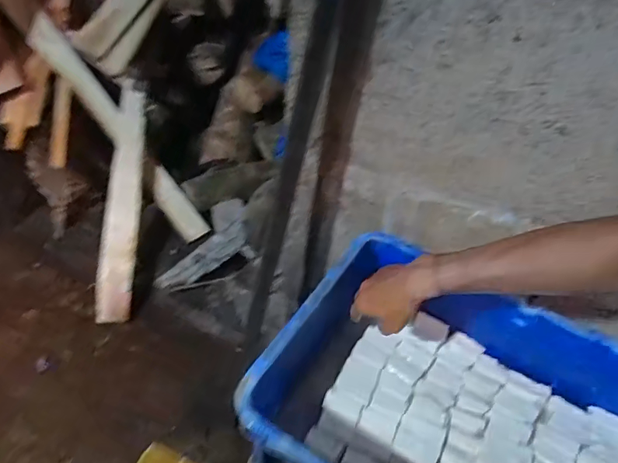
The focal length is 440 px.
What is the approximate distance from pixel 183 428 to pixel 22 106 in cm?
111.3

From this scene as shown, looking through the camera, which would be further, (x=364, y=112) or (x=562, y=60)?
(x=364, y=112)

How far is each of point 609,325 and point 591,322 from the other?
27 mm

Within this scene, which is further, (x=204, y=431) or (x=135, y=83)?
(x=135, y=83)

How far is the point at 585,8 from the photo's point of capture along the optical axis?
1.546ft

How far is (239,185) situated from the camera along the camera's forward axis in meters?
1.637

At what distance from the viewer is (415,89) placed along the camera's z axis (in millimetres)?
604

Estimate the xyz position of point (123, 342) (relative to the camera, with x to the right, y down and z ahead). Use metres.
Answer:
(-0.584, 0.348, 1.389)

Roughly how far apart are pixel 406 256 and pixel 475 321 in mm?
147

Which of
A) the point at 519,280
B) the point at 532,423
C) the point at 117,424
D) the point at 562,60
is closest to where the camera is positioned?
the point at 519,280

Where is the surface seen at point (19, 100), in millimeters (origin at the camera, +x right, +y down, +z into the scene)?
(-914, -414, 1398)

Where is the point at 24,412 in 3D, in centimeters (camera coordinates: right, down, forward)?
(-78.0, 49.6, 121.3)

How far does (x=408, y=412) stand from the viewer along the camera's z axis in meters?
0.625

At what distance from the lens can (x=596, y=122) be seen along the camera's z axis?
1.746 feet

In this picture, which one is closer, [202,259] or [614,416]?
[614,416]

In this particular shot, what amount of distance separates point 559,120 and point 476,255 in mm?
225

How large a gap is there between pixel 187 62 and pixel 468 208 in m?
1.254

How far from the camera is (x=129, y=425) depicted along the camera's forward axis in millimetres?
1223

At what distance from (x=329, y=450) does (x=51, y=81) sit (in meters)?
1.450

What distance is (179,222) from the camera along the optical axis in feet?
5.104

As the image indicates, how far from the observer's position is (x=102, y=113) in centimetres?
148.7

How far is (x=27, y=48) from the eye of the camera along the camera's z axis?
1411 mm

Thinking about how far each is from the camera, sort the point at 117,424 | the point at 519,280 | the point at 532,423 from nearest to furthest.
the point at 519,280
the point at 532,423
the point at 117,424
